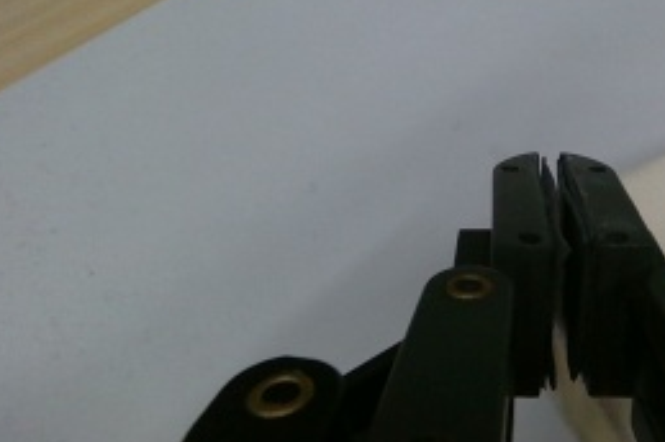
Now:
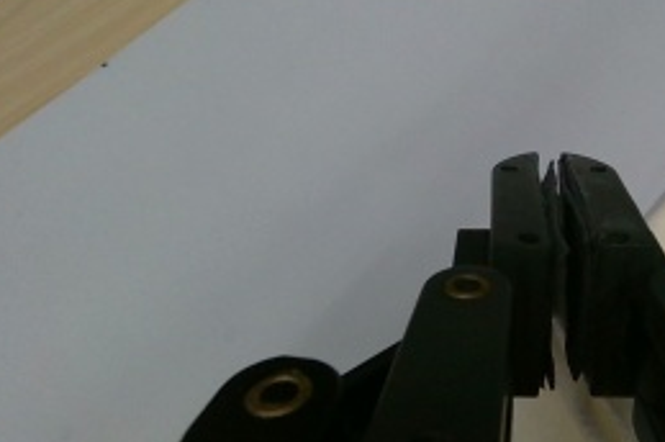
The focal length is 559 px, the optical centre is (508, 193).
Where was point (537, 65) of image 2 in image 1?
out of view
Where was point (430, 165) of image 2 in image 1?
[635, 9]
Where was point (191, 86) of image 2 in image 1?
out of view
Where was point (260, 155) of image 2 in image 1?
out of view
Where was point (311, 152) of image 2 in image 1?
out of view
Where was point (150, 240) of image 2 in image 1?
[385, 43]
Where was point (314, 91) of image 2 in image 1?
out of view
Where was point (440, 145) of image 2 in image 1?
out of view
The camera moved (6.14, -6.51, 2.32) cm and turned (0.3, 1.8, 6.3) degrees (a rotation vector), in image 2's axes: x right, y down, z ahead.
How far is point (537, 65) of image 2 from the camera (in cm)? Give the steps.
In image 1: out of view, so can't triangulate
Depth by eye: about 21.0 cm
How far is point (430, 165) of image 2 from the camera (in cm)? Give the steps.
In image 1: (635, 9)
Lens distortion: small
Corrected for the turn = (635, 9) rotated by (-0.3, -1.8, -6.3) degrees = (596, 2)
Shift in x = 596 - 430 = 166 px
Pixels from centre = 596 - 508 = 88 px
Depth = (focal length * move right - pixels from centre * move ahead) / shift = (559 * 6.14 - 88 * 2.32) / 166 = (3432.26 - 204.16) / 166 = 3228.1 / 166 = 19.4 cm
